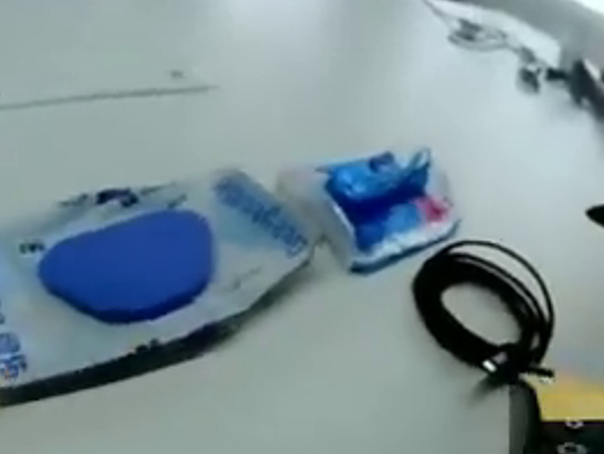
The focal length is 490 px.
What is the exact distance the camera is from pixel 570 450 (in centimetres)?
8.2

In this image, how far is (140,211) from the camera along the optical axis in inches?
12.12

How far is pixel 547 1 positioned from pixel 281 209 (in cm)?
228.9

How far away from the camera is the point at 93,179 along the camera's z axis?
0.334 meters

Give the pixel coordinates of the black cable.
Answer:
(487, 306)

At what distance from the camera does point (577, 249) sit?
0.446 meters

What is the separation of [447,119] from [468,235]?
9.71 inches

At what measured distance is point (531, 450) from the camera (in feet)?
0.289

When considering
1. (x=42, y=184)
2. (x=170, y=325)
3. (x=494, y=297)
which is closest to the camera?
(x=170, y=325)

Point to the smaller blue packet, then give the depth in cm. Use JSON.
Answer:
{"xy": [387, 200], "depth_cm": 38.4}

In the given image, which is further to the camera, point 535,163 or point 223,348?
point 535,163

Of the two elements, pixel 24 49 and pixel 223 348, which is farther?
pixel 24 49

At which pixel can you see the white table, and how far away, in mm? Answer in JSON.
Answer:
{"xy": [121, 52], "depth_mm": 517}

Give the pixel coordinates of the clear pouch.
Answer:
[128,276]

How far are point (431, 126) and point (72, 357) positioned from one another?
19.01 inches

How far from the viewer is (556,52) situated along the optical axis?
4.454ft

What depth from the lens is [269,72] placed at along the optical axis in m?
0.567

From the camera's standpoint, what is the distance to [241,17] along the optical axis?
727mm

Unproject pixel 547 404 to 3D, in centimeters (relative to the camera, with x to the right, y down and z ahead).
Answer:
(5.8, 4.1, 9.9)

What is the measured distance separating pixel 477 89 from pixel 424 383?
0.606 metres

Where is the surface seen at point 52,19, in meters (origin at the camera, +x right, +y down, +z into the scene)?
(-0.331, -0.280, 0.558)
